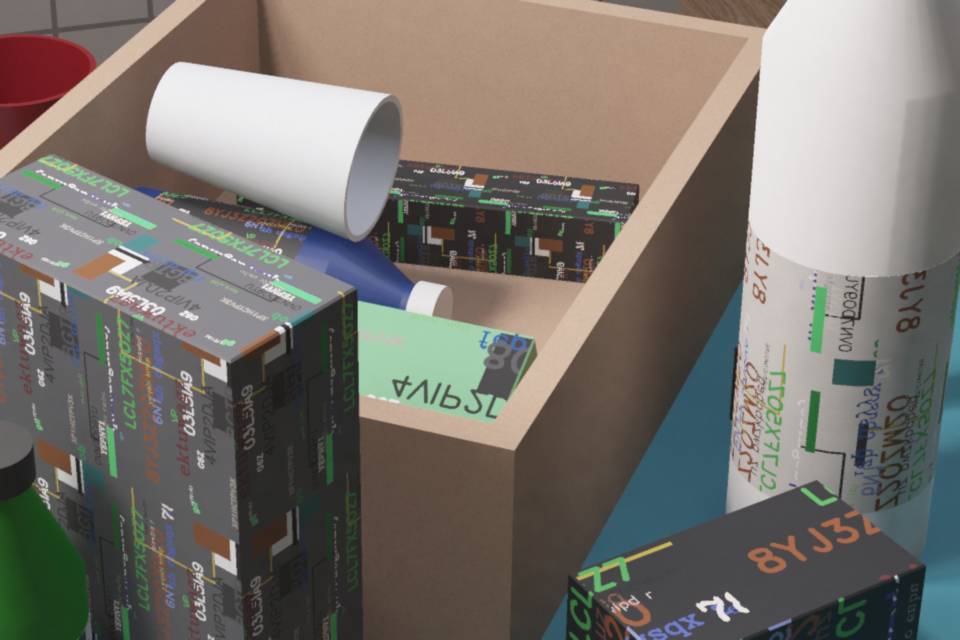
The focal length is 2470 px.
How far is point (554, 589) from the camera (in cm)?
102.4
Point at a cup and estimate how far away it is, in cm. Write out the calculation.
Location: (280, 142)
Edges: (159, 83), (394, 176)
Size in the image = sqrt((394 - 159)^2 + (176 - 83)^2) = 253 px
Real size ≈ 12.0 cm
Depth = focal length * real size / size in the image = 2470 * 12.0 / 253 = 117.2 cm
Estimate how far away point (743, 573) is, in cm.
93.2
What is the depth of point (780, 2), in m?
3.677
